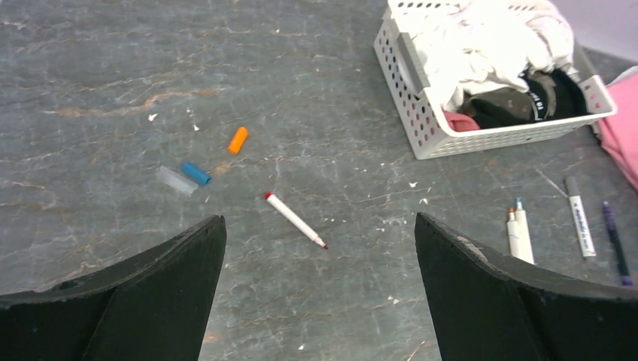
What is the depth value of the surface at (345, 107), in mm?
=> Looks like 426 mm.
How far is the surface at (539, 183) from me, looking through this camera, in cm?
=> About 46.4 cm from the camera.
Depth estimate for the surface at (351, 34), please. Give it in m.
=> Looks like 0.477 m.
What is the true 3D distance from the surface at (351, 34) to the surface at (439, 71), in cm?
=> I'd say 16.4 cm.
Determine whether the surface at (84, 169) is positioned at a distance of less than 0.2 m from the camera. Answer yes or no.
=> No.
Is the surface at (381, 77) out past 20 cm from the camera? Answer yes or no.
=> Yes.
